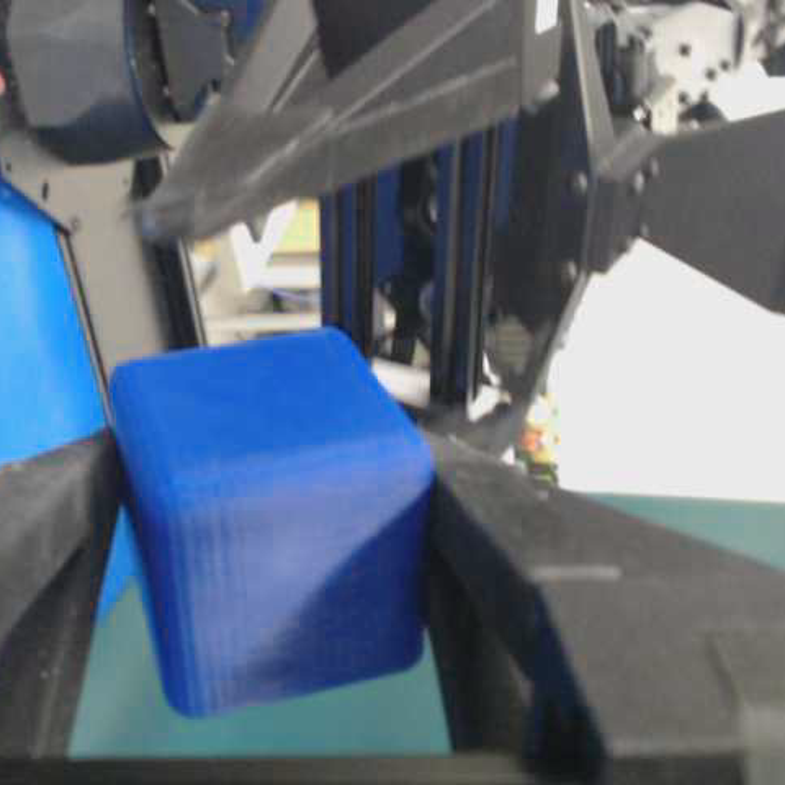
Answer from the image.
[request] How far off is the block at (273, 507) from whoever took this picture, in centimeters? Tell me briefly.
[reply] Measured from the camera, the block at (273, 507) is 13 cm away.
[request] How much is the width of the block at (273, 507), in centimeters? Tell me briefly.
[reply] The block at (273, 507) is approximately 4 cm in width.
